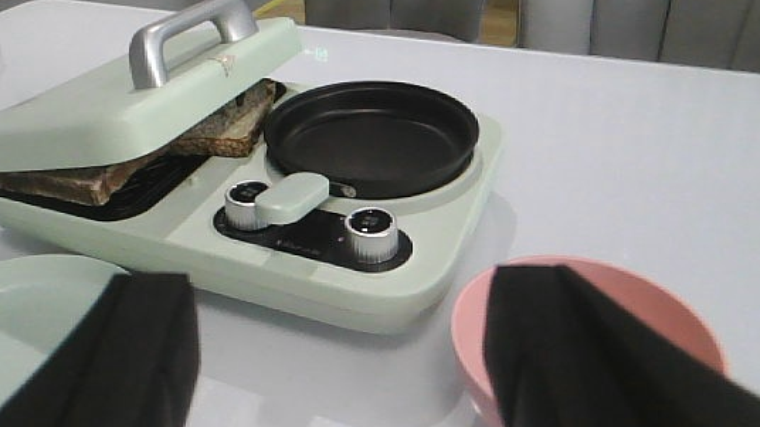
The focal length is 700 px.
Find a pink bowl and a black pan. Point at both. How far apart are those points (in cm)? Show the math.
Pink bowl: pixel (658, 308), depth ≈ 39.0 cm
Black pan: pixel (383, 139), depth ≈ 56.0 cm
Offset across the image ≈ 16.5 cm
Depth offset = 56.0 - 39.0 = 17.0 cm
Total distance = √(offset across the image² + depth offset²) = √(16.5² + 17.0²) = 23.7 cm
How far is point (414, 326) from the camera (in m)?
0.450
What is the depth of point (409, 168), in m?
0.520
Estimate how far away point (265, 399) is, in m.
0.405
